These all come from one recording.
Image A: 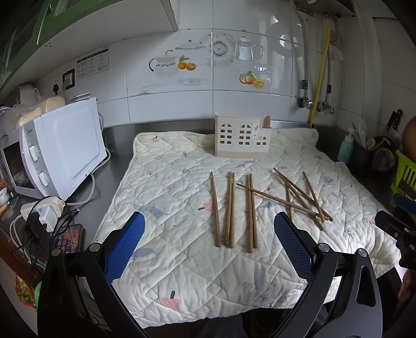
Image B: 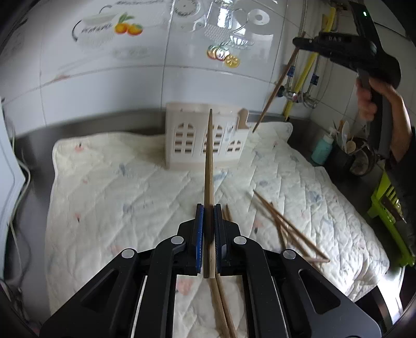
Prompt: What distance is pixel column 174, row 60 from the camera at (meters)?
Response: 0.303 m

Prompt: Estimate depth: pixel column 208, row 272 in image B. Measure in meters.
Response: 0.089 m

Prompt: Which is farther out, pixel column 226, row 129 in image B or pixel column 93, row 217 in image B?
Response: pixel column 226, row 129 in image B

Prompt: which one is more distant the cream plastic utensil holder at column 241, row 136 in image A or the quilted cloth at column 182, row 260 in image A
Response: the cream plastic utensil holder

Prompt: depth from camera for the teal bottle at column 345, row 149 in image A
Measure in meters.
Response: 0.503 m

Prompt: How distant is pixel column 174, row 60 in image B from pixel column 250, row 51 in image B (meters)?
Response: 0.214 m

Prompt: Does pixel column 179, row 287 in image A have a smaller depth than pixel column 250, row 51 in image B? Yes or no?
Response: yes

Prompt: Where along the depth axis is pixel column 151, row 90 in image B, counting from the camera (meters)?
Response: 0.331 m

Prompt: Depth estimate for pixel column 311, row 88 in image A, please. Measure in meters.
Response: 0.542 m

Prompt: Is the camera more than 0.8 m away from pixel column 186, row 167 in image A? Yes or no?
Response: no

